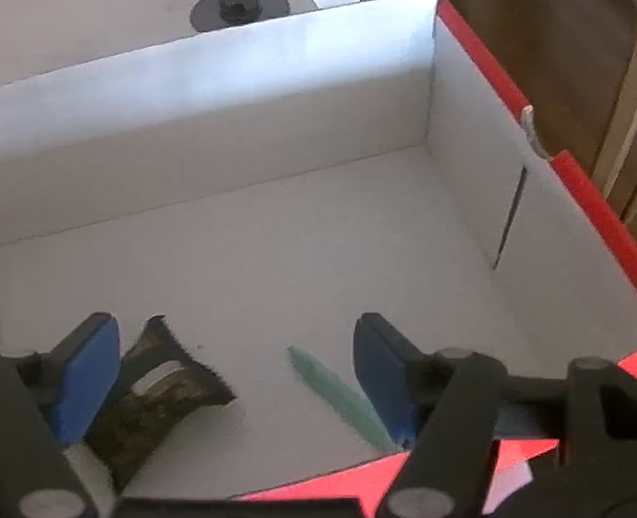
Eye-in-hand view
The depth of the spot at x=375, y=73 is 12.9 in.
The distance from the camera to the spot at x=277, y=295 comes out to 12.7 in.
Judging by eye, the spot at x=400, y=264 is 13.1 in from the camera.
